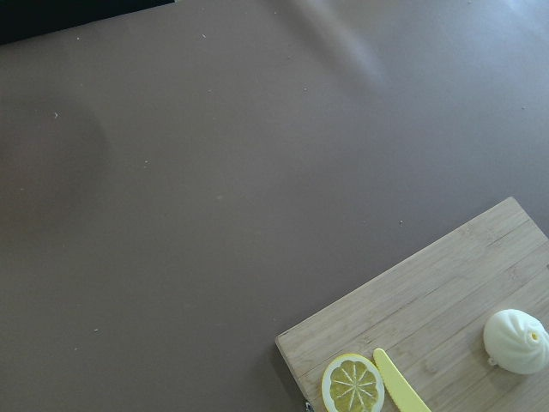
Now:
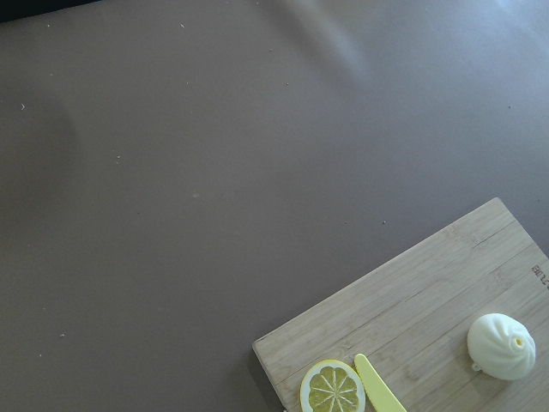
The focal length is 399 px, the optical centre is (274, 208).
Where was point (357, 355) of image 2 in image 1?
[376, 350]
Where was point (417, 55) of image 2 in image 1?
[430, 59]
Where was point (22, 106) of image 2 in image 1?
[55, 115]
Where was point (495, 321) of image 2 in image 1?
[510, 316]
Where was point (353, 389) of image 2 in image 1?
[373, 382]
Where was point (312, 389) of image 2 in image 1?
[333, 381]
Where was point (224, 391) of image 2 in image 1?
[249, 383]
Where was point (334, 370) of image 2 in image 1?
[354, 364]
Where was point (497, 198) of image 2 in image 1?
[511, 198]
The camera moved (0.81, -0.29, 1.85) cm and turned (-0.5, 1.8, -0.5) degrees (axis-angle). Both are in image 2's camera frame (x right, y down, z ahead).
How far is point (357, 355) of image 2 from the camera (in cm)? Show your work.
In image 1: (376, 350)
Lens distortion: small
With the camera's turn undone = (376, 350) rotated by (0.5, -1.8, 0.5) degrees = (361, 346)
Disparity in y = 346 - 355 = -9 px, too small to triangulate
Estimated depth ≈ 36.3 cm
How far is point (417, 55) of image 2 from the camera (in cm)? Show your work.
In image 1: (430, 59)
Lens distortion: small
With the camera's turn undone = (430, 59) rotated by (0.5, -1.8, 0.5) degrees = (417, 58)
Disparity in y = 58 - 55 = 3 px, too small to triangulate
Estimated depth ≈ 56.8 cm
